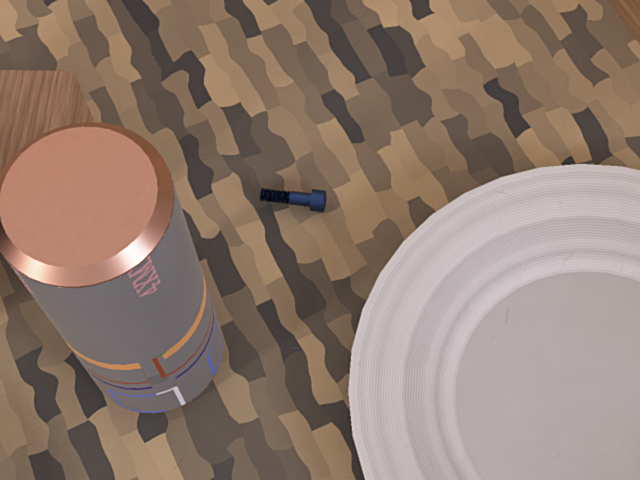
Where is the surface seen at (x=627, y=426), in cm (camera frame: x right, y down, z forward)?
(11.6, 7.0, 39.8)

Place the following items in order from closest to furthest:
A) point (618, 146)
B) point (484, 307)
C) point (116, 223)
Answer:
point (116, 223) → point (484, 307) → point (618, 146)

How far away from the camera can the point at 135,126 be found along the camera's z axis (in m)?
0.465

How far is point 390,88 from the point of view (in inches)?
18.51

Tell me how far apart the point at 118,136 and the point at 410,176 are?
0.174 meters

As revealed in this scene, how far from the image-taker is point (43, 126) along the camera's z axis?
0.406 metres

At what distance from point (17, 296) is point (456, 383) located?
181 mm

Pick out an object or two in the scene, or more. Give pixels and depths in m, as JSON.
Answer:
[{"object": "can", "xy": [112, 262], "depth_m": 0.291}]

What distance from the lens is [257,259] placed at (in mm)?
436

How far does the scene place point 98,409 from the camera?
411mm

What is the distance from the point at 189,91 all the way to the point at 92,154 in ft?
0.567

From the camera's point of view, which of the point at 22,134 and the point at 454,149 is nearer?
the point at 22,134

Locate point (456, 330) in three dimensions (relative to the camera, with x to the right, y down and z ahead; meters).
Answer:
(0.053, 0.035, 0.414)

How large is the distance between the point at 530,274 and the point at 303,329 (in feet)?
0.307

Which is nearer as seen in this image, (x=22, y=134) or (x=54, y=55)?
(x=22, y=134)

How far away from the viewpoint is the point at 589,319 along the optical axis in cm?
41.7

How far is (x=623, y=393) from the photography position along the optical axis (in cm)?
40.4

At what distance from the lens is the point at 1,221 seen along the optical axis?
0.296 metres
